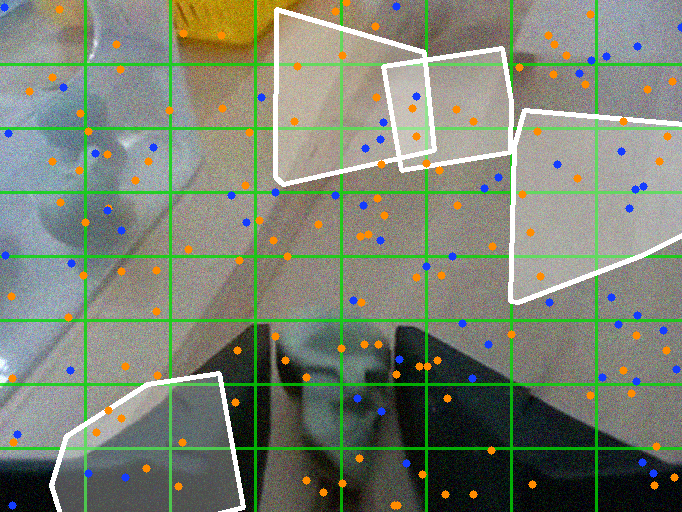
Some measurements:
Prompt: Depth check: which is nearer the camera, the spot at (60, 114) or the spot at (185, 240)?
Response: The spot at (60, 114)

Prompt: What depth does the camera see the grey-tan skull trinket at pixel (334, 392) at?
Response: 0.099 m

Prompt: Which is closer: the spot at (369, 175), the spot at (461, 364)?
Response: The spot at (461, 364)

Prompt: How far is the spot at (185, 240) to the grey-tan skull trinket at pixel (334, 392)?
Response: 0.070 m

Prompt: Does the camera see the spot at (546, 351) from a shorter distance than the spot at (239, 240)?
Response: Yes

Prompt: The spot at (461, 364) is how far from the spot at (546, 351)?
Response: 0.033 m

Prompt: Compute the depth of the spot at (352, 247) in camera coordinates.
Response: 0.137 m

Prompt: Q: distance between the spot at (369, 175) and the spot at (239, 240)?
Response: 0.041 m

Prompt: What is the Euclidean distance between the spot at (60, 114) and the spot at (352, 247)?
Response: 0.075 m

